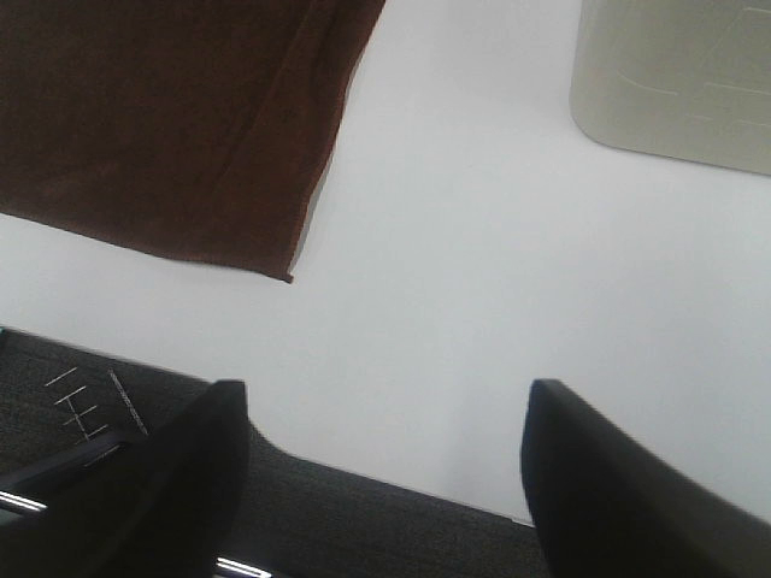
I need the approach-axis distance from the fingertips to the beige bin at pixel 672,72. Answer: 21.4 centimeters
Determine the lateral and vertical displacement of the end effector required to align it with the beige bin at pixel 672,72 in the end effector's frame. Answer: 14.7 centimeters to the right, 5.5 centimeters up
